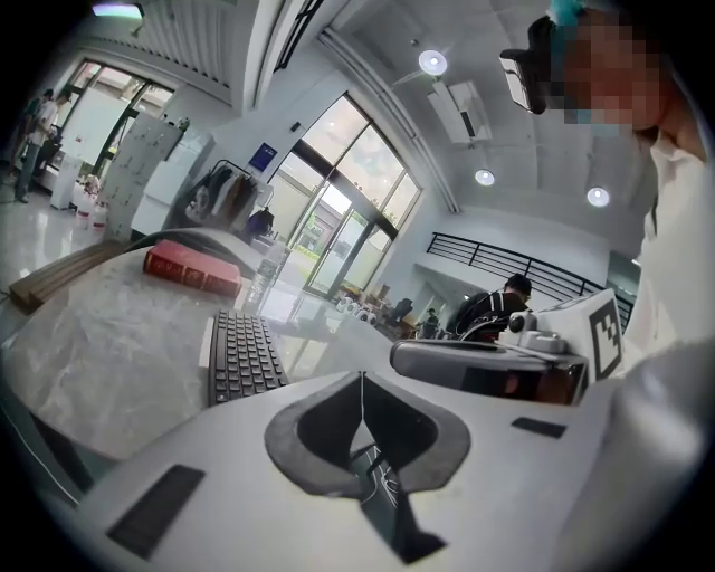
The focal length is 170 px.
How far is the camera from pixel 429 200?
4825 mm

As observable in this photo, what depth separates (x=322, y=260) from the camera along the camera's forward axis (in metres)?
3.888

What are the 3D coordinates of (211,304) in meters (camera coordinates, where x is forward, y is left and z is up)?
(0.341, 0.369, -0.039)

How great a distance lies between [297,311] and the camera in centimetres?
65.4

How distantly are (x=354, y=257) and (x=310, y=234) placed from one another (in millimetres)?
1319

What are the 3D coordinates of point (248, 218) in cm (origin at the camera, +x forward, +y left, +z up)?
(221.1, 171.2, 108.2)

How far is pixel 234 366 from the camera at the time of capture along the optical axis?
0.715 feet

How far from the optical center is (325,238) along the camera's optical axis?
377.9 centimetres

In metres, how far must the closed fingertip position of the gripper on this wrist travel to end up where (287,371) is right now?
0.278

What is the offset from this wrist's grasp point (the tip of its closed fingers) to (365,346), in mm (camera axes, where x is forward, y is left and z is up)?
(602, -17, -200)

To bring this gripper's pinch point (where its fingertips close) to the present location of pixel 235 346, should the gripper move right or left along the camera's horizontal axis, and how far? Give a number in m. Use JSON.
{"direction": "left", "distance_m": 0.236}

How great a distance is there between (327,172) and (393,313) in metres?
3.724

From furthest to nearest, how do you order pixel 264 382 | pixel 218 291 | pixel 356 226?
1. pixel 356 226
2. pixel 218 291
3. pixel 264 382

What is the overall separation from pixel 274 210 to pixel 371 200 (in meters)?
2.379

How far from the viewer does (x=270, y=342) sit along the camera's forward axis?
33.4cm

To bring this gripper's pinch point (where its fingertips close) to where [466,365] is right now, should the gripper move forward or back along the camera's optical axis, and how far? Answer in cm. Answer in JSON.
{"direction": "back", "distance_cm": 2.3}

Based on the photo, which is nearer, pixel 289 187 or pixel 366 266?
pixel 289 187

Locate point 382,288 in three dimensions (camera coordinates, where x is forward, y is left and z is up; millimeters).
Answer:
(4464, -600, -4)

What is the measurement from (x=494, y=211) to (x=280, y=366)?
6423 mm

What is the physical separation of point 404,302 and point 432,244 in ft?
8.244

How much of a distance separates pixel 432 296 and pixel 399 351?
6.837 m

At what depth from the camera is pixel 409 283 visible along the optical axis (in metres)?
5.493

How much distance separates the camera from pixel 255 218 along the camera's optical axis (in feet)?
7.453

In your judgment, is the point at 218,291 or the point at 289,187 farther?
the point at 289,187

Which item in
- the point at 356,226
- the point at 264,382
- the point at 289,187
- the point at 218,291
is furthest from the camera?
the point at 356,226

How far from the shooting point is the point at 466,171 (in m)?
4.039

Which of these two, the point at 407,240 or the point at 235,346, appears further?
the point at 407,240
